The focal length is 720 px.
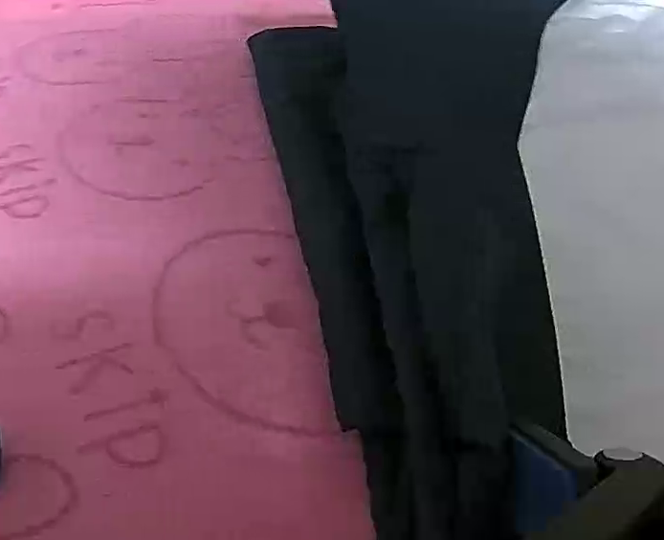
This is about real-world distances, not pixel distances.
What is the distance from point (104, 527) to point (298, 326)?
7.1cm

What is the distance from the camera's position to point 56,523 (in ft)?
0.425

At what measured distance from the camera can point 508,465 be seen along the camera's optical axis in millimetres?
118

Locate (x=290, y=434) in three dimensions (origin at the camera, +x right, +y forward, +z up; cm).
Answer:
(-0.9, 15.3, -3.6)

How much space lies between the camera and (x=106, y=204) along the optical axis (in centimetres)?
21.5

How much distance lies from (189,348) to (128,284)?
3.0 cm

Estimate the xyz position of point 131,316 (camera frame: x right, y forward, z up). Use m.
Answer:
(-0.051, 0.177, -0.012)

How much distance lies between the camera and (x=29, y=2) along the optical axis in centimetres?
36.1

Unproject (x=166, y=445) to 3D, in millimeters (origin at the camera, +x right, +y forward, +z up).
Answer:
(-35, 148, -38)

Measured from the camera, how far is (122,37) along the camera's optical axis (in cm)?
32.4

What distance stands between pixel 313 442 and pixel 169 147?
0.437 ft

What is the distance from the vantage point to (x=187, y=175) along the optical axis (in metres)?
0.230

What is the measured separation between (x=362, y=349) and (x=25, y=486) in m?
0.079

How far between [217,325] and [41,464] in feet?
0.188

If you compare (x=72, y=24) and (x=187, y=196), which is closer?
(x=187, y=196)

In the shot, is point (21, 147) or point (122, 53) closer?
point (21, 147)

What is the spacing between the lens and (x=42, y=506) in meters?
0.132

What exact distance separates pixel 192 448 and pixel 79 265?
7.1 centimetres

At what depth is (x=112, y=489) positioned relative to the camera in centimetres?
13.7

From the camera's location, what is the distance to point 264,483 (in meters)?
0.143
